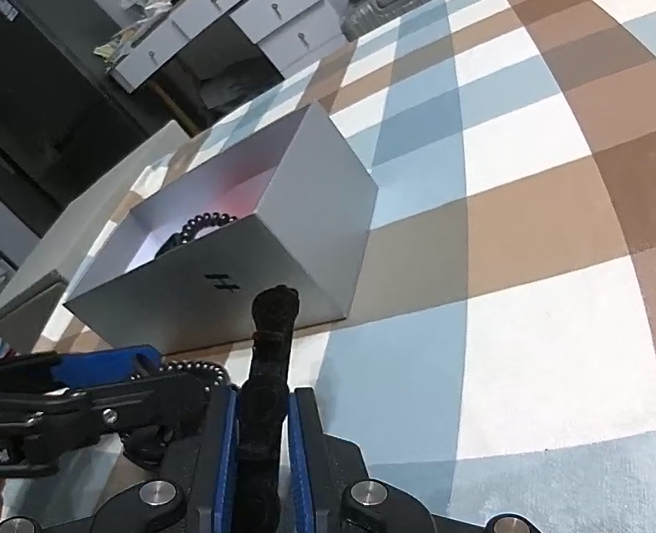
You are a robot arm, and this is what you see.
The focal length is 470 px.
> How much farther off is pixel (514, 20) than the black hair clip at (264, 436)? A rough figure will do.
215 mm
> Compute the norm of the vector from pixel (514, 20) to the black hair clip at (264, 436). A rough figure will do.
368 mm
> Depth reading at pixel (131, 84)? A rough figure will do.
1820 mm
